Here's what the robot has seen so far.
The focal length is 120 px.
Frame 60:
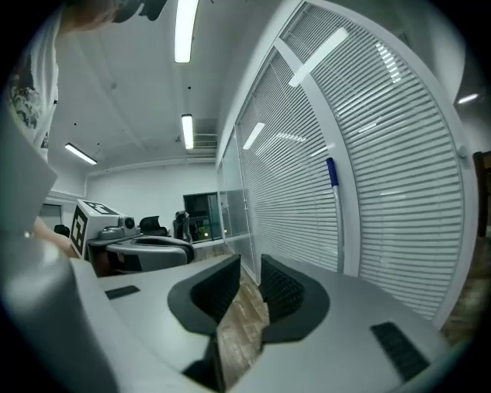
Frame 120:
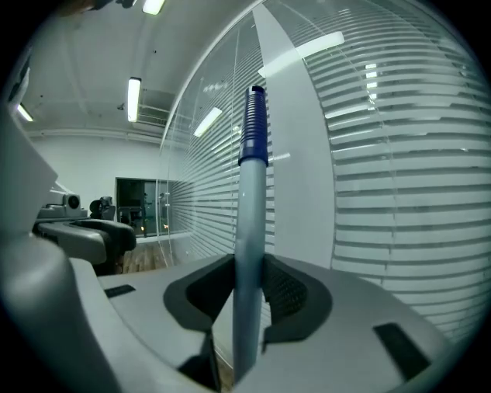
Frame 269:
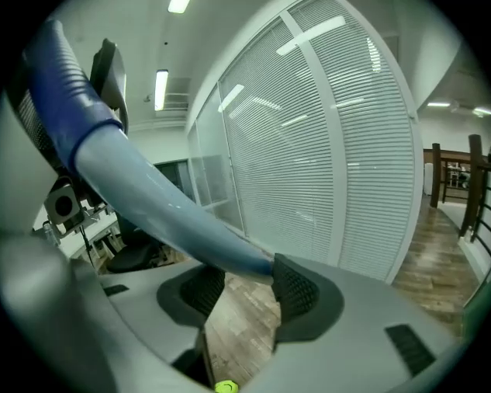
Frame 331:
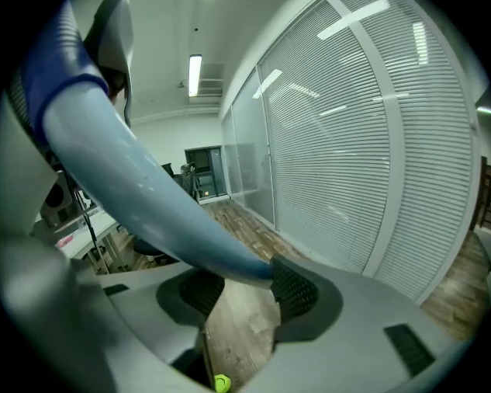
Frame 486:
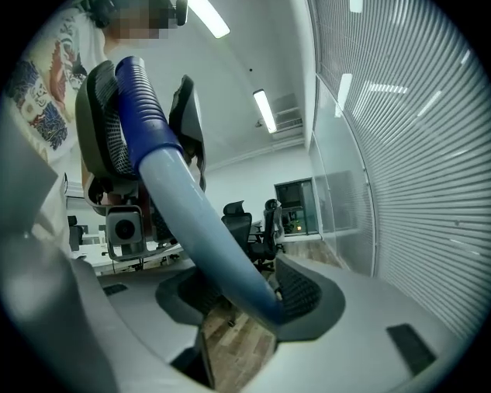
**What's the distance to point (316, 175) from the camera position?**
2.83 m.

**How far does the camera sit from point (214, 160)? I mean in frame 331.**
4.19 m.

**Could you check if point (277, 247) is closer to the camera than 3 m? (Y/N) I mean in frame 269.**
Y.

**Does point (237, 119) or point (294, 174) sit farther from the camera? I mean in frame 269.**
Point (237, 119).

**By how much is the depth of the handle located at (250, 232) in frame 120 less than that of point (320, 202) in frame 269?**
0.69 m.

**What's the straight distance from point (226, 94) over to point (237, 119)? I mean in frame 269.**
0.50 m.

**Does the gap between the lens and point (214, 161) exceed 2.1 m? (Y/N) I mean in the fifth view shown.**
Y.

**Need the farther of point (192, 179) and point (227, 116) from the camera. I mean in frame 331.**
Point (227, 116).

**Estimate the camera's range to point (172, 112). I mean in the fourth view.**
2.78 m.

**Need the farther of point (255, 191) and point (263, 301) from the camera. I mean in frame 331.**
Point (255, 191).

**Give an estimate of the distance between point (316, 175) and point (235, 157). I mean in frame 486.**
2.84 m.

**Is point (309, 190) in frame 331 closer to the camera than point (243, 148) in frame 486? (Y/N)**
Y.

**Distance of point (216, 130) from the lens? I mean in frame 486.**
3.32 m.

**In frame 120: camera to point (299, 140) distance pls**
0.18 m.

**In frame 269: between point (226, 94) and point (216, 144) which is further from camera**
Point (216, 144).

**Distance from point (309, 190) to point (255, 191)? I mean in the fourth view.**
1.26 m.

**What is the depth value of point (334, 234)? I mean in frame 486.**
1.82 m.

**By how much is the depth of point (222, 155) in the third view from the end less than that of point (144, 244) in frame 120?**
0.94 m.

